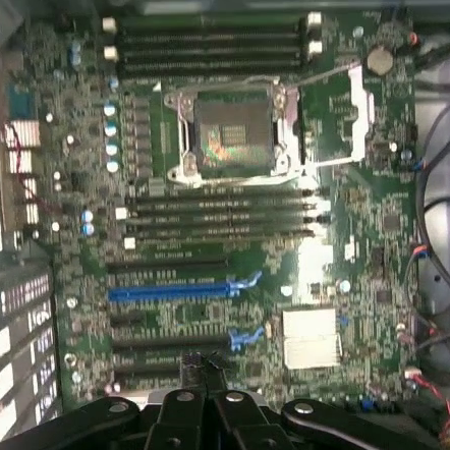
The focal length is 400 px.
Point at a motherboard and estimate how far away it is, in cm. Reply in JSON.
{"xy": [222, 164], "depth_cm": 30.2}
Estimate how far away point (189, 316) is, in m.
0.308
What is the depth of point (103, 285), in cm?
30.5
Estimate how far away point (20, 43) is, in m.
0.291
